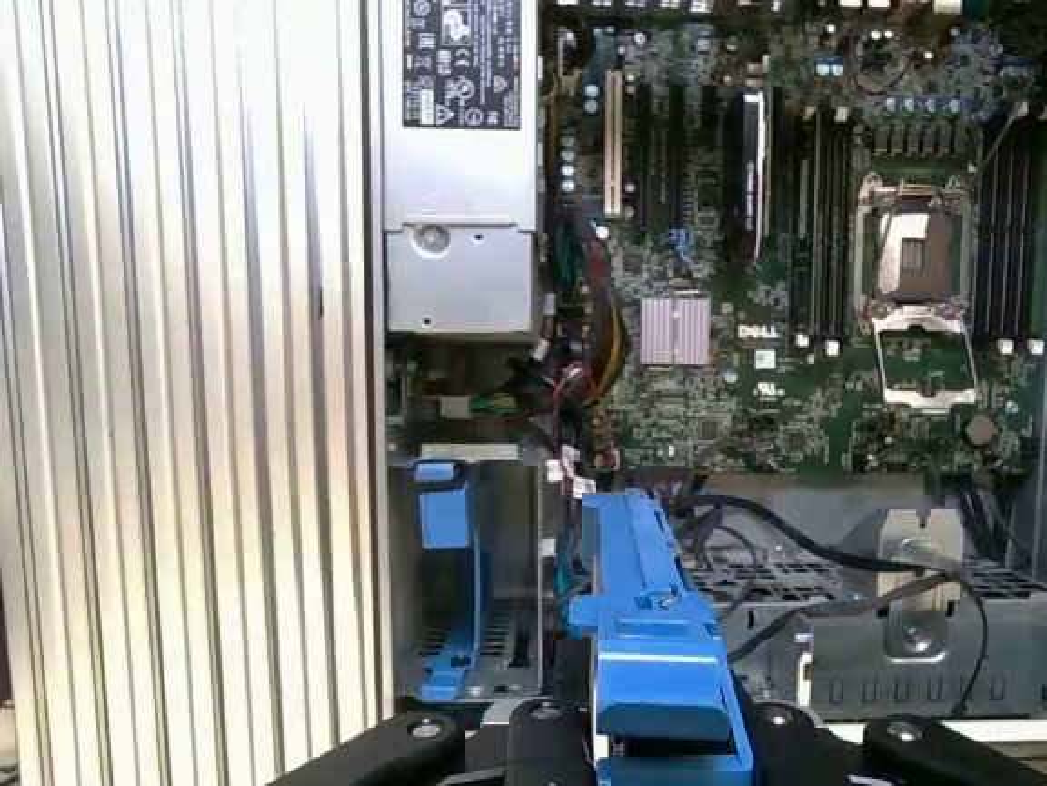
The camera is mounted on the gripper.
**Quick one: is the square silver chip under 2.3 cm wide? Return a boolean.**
False

